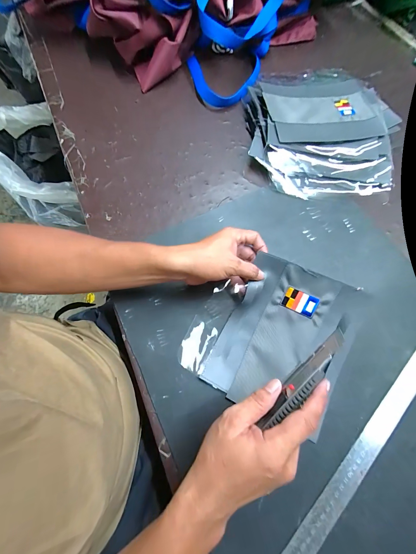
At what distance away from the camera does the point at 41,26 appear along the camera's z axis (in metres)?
0.639

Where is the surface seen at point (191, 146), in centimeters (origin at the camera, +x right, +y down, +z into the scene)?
(-3.6, -28.5, 49.9)

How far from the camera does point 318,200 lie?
44.2cm

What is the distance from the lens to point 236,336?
356 millimetres

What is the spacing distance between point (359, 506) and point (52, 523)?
34.6 centimetres

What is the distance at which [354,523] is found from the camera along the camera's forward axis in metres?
0.283

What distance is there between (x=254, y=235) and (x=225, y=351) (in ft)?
0.592

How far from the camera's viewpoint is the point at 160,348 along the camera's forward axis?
1.159 ft

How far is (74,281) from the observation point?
31.0cm

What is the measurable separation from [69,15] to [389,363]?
39.82 inches

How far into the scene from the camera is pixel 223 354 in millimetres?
347

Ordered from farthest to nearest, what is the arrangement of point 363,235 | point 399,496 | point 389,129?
point 389,129
point 363,235
point 399,496

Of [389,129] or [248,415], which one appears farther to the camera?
[389,129]

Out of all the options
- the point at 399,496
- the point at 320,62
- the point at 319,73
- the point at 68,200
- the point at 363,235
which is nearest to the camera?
the point at 399,496

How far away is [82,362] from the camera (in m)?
0.289

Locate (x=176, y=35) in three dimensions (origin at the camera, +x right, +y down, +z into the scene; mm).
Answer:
(-70, -545, 518)

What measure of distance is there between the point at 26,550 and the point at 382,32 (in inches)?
47.13

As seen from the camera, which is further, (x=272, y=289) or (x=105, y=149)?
(x=105, y=149)

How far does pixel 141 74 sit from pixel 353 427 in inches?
33.07

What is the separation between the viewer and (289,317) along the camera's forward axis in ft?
1.147

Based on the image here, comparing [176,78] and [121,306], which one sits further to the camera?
[176,78]

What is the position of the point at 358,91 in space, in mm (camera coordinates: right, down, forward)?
(333, -411, 507)

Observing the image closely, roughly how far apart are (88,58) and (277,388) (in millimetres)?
930
